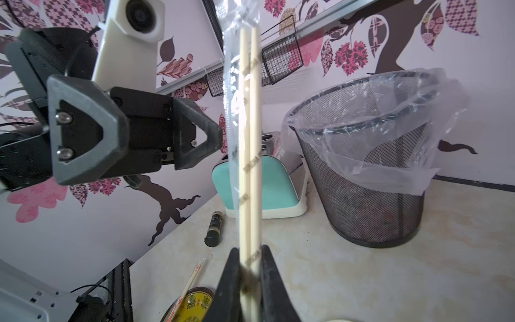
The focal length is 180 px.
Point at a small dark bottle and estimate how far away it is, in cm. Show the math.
Position in the image: (212, 239)
Endpoints: (209, 246), (221, 212)
Size in the image = √((221 − 209)² + (246 − 212)²) = 36 px
Real size ≈ 10.9 cm
Distance = focal length × real size ÷ size in the image = 180 × 10.9 ÷ 36 = 54.5 cm
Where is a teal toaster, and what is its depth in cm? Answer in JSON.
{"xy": [283, 172], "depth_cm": 45.7}
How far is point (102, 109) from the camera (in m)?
0.100
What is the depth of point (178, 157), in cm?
18.0
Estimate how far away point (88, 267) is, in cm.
60.8
